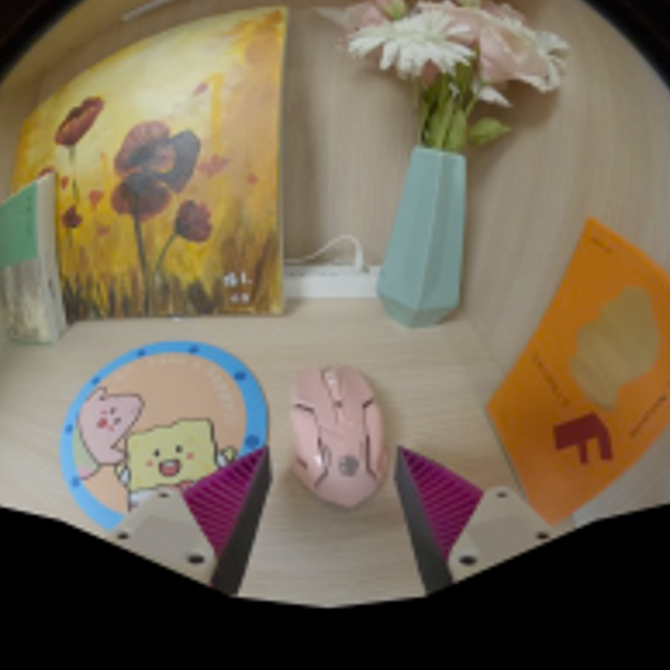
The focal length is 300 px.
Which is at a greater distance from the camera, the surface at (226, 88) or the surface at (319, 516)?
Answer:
surface at (226, 88)
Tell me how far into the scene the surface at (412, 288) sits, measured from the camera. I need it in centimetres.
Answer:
30.1
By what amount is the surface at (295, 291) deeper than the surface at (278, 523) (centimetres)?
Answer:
20.8
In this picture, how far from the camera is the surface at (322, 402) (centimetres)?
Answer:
21.1
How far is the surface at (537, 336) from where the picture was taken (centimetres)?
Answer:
19.3
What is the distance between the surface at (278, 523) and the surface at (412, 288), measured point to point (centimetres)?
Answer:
24.6
